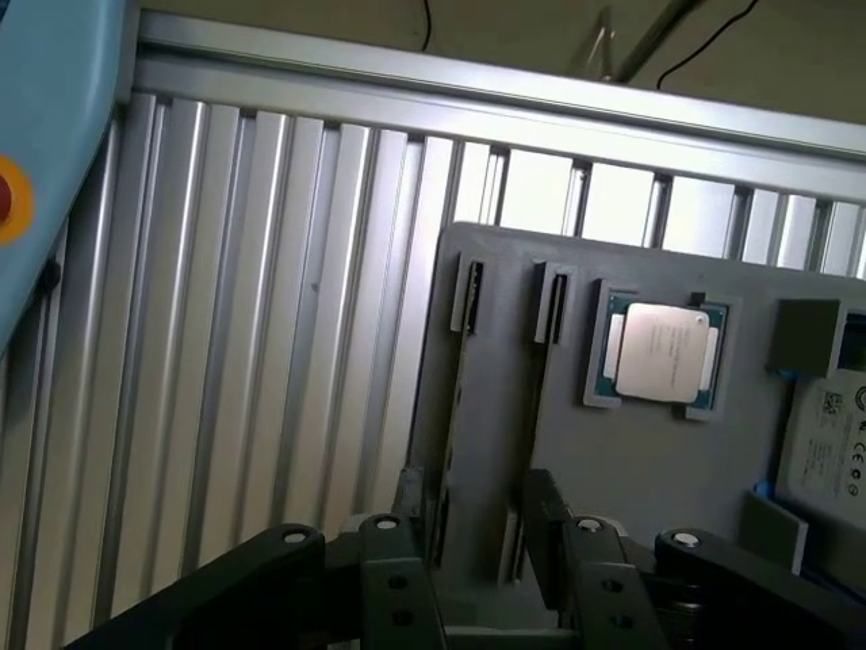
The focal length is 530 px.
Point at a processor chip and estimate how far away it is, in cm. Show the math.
Position in the image: (663, 348)
Edge pixels: (658, 399), (670, 306)
Span in the image = √((670 - 658)² + (399 - 306)²) = 94 px
True span ≈ 4.1 cm
Distance from the camera = focal length × true span / span in the image = 530 × 4.1 / 94 = 23.1 cm
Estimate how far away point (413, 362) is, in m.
0.26
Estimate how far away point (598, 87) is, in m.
0.25
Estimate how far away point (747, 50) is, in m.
1.08
